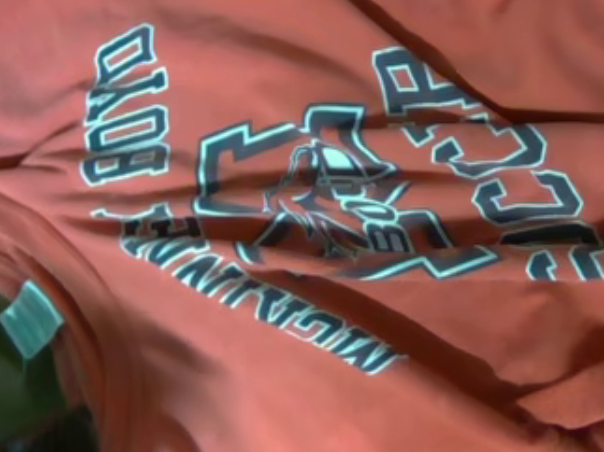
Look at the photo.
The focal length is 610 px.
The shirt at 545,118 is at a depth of 279 millimetres.
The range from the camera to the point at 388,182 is 303 millimetres.
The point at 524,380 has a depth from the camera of 294 millimetres.
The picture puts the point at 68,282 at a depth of 365 millimetres.
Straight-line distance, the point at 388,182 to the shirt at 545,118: 83 millimetres.
